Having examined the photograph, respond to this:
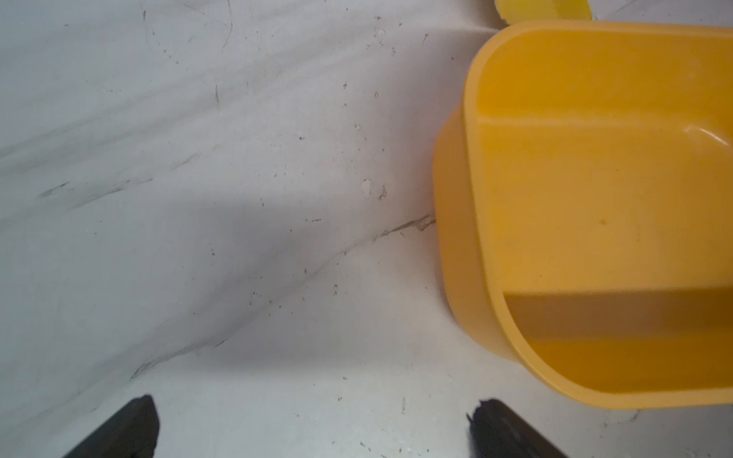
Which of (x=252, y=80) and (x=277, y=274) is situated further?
(x=252, y=80)

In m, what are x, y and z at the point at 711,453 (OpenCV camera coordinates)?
(0.198, 0.123, 0.222)

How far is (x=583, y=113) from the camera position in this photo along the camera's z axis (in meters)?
0.245

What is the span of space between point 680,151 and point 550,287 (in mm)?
141

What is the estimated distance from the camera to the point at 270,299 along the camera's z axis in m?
0.180

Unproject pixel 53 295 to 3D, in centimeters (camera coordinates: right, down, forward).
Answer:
(-16.7, 3.3, 15.3)

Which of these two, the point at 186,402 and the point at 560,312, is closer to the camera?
the point at 186,402

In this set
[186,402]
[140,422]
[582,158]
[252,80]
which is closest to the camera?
[140,422]

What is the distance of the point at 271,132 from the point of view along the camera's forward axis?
20.0cm

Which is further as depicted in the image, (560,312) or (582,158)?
(582,158)

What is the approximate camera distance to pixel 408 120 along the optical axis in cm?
22.4

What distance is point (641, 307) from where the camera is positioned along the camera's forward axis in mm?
229

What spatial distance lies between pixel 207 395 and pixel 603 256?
9.78 inches

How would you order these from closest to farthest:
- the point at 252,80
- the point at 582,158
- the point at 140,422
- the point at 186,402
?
the point at 140,422 < the point at 186,402 < the point at 252,80 < the point at 582,158

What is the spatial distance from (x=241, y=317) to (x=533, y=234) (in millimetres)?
183

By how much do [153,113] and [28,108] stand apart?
0.072 meters

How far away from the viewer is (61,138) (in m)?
0.170

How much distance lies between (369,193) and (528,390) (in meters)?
0.141

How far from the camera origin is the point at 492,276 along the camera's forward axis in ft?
0.468

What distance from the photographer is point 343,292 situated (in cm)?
19.0

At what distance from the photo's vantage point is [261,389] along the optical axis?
16.9 cm

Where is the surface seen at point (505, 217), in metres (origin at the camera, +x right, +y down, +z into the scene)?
(0.084, -0.007, 0.220)

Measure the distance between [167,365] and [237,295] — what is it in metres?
0.048
